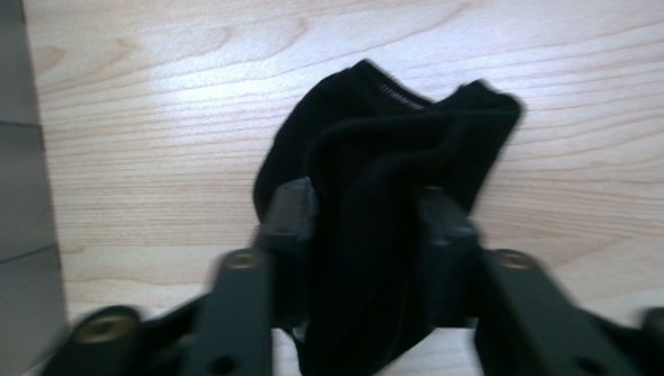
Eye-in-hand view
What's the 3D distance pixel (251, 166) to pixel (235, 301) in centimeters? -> I get 10.0 cm.
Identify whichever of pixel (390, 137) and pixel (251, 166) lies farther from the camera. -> Looks like pixel (251, 166).
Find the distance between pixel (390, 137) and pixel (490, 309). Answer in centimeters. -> I'd say 5.7 cm.
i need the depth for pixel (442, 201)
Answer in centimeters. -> Around 8.9 cm.
